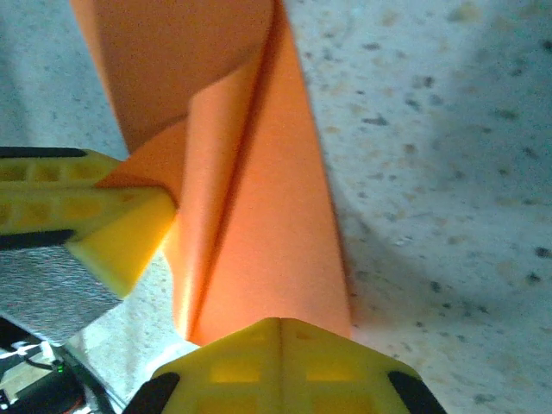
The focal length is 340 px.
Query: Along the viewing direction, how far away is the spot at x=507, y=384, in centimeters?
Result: 7.0 cm.
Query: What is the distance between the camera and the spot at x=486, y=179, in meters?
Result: 0.060 m.
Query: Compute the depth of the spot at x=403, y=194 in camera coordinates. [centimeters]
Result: 7.1 cm.
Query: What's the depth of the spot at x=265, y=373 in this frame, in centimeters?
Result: 6.3 cm.
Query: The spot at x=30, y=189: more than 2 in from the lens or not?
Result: Yes.
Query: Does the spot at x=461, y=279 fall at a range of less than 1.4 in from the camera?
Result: No.
